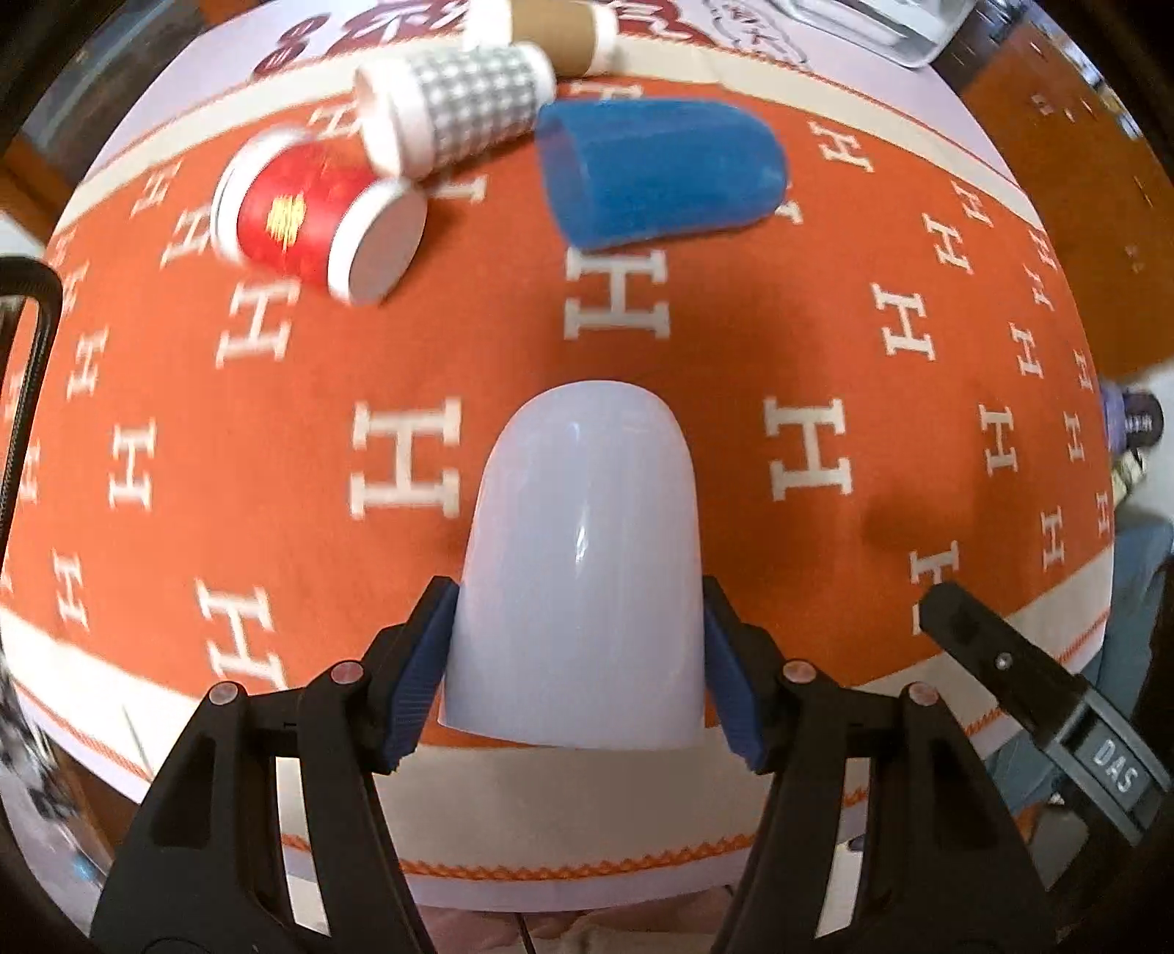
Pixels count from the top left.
d(the blue plastic cup near (629,170), the white plastic cup near (577,634)): 6.1 in.
the white plastic cup near (577,634) width: 2.2 in.
farther item, the blue plastic cup near (629,170) vs the white plastic cup near (577,634): The blue plastic cup.
